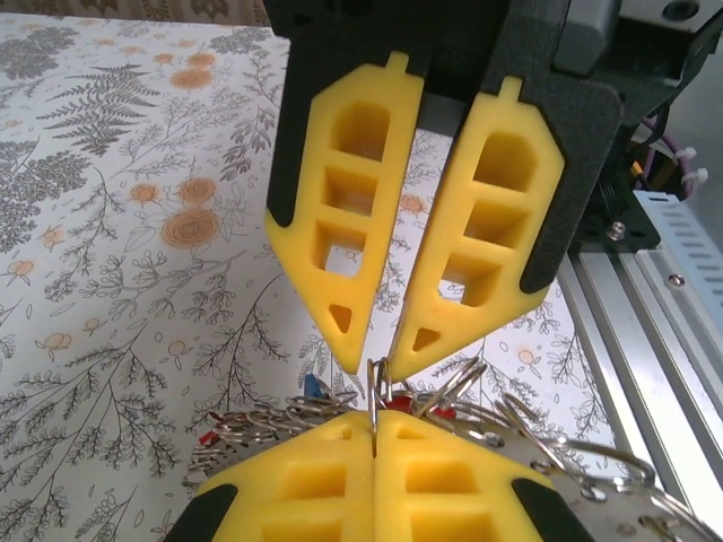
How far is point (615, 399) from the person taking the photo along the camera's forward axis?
24.5 cm

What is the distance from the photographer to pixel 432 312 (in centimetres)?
9.1

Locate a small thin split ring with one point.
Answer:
[373, 390]

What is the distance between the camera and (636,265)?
0.312 m

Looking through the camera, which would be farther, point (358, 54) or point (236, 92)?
point (236, 92)

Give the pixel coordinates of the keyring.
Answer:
(617, 481)

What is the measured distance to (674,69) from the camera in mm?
99

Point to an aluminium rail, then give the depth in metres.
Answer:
(660, 298), 0.293 metres

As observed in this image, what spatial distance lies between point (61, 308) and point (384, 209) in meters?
0.258

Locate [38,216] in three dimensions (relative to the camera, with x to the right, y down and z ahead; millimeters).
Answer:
(-233, -40, 310)

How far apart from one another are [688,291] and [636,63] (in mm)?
261

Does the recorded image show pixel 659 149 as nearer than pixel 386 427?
No

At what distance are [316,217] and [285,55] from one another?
18.27 inches

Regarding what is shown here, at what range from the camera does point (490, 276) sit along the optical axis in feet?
0.302

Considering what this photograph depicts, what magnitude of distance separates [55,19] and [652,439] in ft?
2.316

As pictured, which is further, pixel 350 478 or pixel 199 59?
pixel 199 59

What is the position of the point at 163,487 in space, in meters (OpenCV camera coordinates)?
(-0.095, 0.101, 0.204)

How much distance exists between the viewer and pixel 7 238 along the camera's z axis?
295 millimetres

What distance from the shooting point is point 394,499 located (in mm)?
60

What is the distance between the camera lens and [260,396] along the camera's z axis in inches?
9.24
